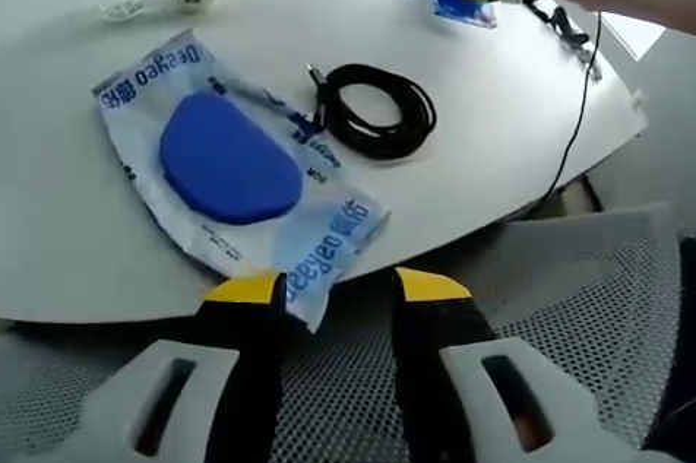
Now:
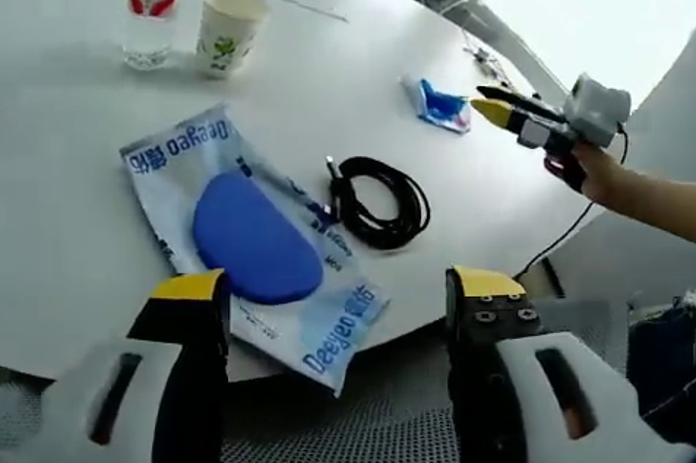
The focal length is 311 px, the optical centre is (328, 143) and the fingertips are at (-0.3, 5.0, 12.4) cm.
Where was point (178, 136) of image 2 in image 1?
[146, 66]
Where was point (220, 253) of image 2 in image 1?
[187, 174]
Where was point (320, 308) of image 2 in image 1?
[300, 226]
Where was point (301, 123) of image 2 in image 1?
[285, 38]
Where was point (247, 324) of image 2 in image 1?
[209, 246]
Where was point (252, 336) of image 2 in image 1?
[212, 258]
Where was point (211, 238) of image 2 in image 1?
[178, 160]
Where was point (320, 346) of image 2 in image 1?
[293, 270]
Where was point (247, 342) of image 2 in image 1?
[206, 264]
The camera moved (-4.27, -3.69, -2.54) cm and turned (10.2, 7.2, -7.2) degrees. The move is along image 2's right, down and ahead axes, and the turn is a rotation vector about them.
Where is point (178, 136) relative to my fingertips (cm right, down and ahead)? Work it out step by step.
In image 1: (146, 66)
Lens distortion: too large to triangulate
Estimated depth ≈ 21.6 cm
Right of the camera ≈ -11.5 cm
Down from the camera ≈ -0.5 cm
From the fingertips = (right, down, depth) - fingertips = (-11.5, -0.5, 21.6) - (-0.3, 5.0, 12.4) = (-11.2, -5.5, 9.2) cm
Between the fingers? no
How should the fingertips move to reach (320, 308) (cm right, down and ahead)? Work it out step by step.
In image 1: (300, 226)
Lens distortion: noticeable, but triangulation still works here
Without the rotation = (300, 226) rotated by (-10.2, -7.2, 7.2) degrees = (242, 284)
Disparity in x = 242 - 320 = -78 px
Pixels from centre = 242 - 328 = -86 px
Depth = (focal length * move right - pixels from centre * move ahead) / disparity = (311 * (-4.27) - (-86) * (-2.54)) / (-78) = (-1327.97 - 218.44) / (-78) = -1546.41 / (-78) = 19.8 cm
Right of the camera ≈ -0.6 cm
Down from the camera ≈ 11.7 cm
From the fingertips = (right, down, depth) - fingertips = (-0.6, 11.7, 19.8) - (-0.3, 5.0, 12.4) = (-0.3, 6.7, 7.4) cm
Between the fingers? no
